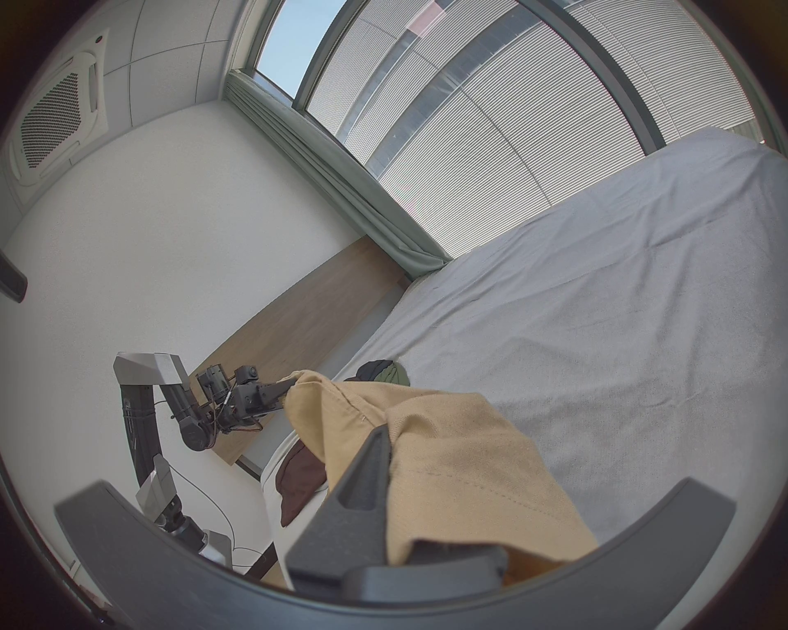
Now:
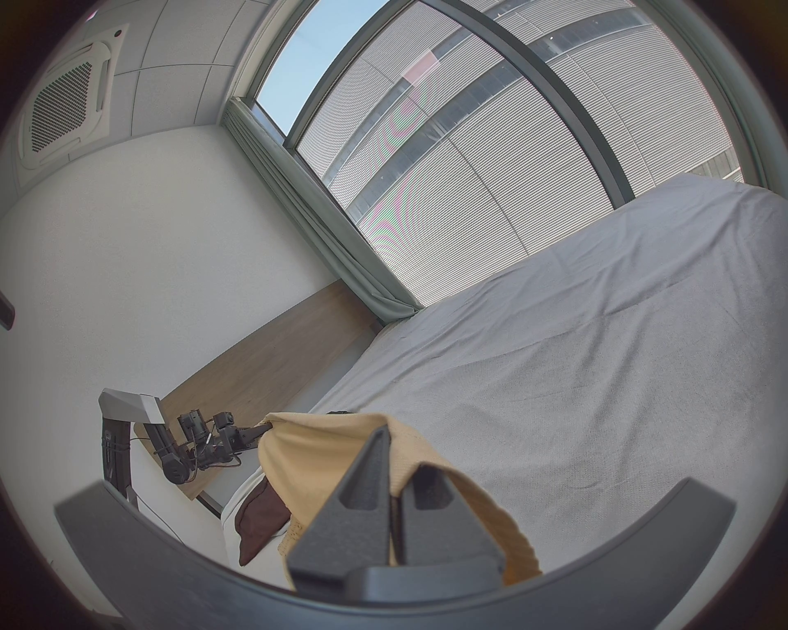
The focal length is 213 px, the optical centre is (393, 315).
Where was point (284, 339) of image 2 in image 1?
[314, 298]
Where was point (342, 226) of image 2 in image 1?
[364, 180]
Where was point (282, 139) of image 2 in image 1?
[290, 102]
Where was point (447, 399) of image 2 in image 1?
[494, 335]
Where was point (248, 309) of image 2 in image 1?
[275, 271]
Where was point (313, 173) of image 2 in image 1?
[327, 131]
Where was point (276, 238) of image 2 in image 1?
[296, 200]
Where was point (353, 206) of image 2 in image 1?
[371, 163]
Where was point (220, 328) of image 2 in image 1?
[249, 293]
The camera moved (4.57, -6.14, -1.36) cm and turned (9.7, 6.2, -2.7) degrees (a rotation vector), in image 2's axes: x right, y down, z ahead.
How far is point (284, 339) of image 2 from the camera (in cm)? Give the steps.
In image 1: (314, 298)
Lens distortion: too large to triangulate
Depth ≈ 107.2 cm
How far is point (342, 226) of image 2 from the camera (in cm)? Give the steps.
In image 1: (364, 180)
Lens distortion: too large to triangulate
Depth ≈ 127.9 cm
